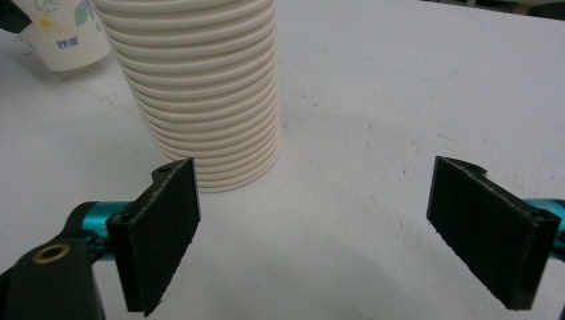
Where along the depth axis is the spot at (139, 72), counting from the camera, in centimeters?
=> 11.6 centimeters.
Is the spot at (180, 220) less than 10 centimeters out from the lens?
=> Yep.
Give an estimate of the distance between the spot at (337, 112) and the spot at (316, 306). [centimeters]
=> 13.2 centimeters.
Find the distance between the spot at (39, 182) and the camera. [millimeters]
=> 164 millimeters.
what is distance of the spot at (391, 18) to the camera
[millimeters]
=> 333 millimeters.
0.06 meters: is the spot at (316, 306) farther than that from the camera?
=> Yep.
